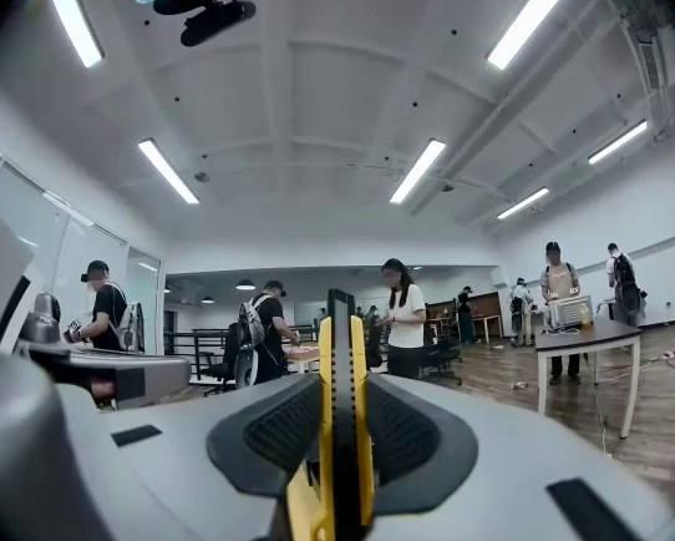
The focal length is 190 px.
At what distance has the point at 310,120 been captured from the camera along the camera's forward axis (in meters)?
2.289

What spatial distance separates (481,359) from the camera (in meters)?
2.998

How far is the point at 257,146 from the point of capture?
8.490 ft

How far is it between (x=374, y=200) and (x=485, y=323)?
4.651 metres

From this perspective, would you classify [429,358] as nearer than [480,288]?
Yes

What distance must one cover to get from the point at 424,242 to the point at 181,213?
5.572 metres

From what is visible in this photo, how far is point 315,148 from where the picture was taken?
2776 mm

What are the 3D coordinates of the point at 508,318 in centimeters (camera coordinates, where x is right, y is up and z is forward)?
(487.8, -129.0, 412.3)

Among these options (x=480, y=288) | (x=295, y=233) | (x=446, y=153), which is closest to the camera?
(x=446, y=153)

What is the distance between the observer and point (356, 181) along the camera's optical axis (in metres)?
3.519

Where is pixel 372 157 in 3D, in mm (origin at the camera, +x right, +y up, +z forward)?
(591, 1935, 2966)

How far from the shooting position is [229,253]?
342.7 cm

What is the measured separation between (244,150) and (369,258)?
3002 millimetres

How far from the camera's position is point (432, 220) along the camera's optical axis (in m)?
4.443

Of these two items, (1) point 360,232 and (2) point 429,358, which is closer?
(2) point 429,358

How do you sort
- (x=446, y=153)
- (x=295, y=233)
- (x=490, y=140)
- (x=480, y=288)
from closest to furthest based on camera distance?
(x=490, y=140) → (x=446, y=153) → (x=295, y=233) → (x=480, y=288)

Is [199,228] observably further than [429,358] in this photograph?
Yes

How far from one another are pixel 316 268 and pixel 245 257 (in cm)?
140.2

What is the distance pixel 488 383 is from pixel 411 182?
3000mm

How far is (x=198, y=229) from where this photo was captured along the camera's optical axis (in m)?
3.444

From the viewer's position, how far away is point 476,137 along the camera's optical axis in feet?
7.247

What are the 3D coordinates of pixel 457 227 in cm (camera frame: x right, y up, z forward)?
(321.6, 120.1, 452.6)

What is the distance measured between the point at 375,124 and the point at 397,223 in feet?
7.564
